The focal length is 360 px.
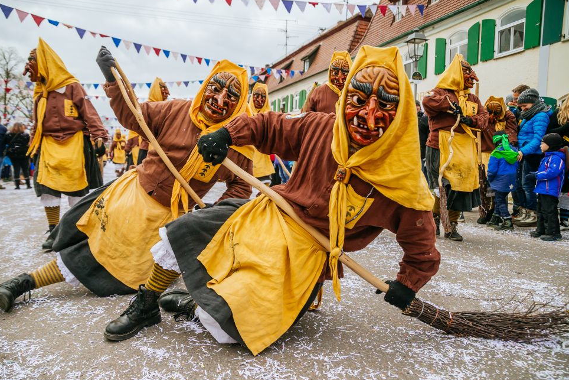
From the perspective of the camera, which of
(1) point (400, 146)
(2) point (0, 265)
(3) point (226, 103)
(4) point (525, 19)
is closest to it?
(1) point (400, 146)

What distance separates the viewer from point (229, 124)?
2.04 meters

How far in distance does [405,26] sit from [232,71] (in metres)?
13.7

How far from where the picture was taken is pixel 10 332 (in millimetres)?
2051

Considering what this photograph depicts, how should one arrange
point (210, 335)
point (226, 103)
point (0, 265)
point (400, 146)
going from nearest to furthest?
point (400, 146) < point (210, 335) < point (226, 103) < point (0, 265)

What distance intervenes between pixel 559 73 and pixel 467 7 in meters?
3.80

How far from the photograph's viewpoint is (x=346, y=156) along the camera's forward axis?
1818 mm

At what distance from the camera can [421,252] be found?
1.91 m

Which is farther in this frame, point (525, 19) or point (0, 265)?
point (525, 19)

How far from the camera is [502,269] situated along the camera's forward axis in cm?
355

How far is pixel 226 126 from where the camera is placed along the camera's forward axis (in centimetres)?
203

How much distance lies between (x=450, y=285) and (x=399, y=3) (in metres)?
14.3

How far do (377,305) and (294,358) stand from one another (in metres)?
0.99

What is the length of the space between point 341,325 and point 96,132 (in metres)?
3.54

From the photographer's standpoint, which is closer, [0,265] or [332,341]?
[332,341]

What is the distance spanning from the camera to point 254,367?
5.84 ft

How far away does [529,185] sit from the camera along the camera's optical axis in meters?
5.64

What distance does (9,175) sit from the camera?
1438 centimetres

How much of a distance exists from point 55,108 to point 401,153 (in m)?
4.00

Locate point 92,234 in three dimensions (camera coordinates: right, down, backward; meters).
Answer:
(-1.40, 0.32, -2.63)

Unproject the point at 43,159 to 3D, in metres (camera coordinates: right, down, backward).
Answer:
(-2.68, -0.34, -4.00)

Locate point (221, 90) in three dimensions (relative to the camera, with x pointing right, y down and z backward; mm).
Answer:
(-475, -742, -2681)

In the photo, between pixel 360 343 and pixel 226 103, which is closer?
pixel 360 343
